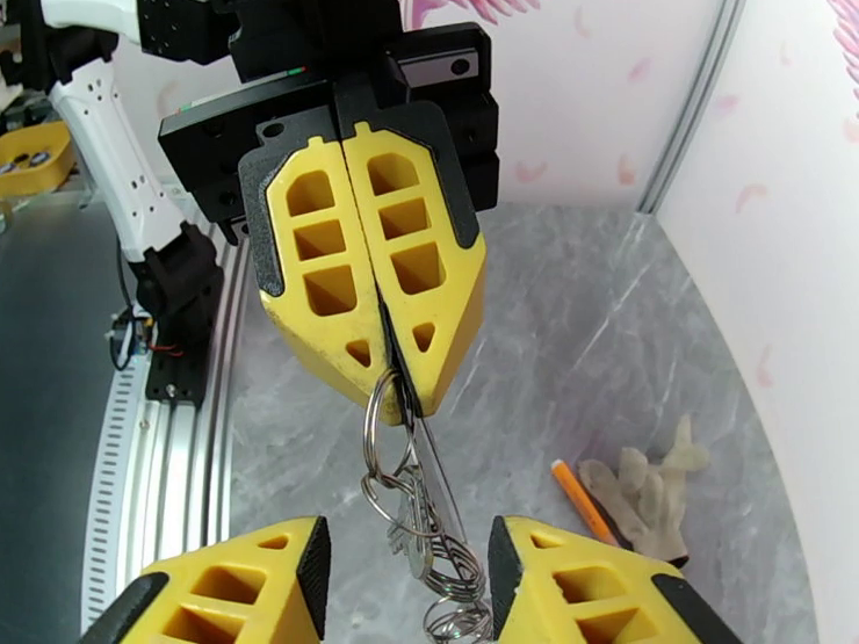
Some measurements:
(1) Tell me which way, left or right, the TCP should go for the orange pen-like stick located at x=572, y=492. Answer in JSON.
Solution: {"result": "right"}
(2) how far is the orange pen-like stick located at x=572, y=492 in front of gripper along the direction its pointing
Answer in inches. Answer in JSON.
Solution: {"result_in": 10.0}
